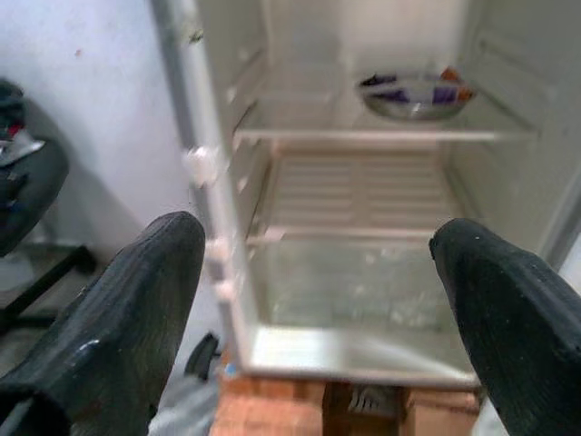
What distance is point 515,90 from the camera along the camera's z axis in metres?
0.488

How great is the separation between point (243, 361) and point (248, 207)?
10.80 inches

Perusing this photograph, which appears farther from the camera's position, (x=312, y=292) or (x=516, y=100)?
(x=312, y=292)

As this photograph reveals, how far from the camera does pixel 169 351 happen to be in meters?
0.079

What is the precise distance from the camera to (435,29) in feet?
2.000

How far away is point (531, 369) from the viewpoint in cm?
6.4

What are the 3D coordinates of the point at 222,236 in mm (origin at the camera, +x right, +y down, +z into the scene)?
(-86, 31, 469)

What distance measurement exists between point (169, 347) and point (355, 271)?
54.1cm

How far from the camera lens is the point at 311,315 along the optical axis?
26.54 inches

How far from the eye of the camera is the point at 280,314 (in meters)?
0.683

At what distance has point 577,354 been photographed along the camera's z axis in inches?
2.17

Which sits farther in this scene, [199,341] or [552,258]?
[199,341]

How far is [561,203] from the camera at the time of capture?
404mm

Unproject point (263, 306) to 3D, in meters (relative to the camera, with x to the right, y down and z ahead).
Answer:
(-0.048, 0.172, 0.674)

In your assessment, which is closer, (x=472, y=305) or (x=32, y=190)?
(x=472, y=305)

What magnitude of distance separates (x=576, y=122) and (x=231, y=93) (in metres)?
0.385

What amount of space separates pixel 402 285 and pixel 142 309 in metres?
0.594

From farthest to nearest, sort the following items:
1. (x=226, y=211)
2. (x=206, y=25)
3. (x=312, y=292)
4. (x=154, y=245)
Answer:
1. (x=312, y=292)
2. (x=226, y=211)
3. (x=206, y=25)
4. (x=154, y=245)

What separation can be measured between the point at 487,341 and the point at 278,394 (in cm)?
69.5

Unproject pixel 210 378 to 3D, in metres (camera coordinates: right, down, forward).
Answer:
(-0.190, 0.394, 0.873)

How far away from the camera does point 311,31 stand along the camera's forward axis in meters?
0.628

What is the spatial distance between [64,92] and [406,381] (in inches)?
37.83

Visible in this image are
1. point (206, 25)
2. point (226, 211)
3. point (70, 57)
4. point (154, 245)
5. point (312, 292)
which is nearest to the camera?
point (154, 245)
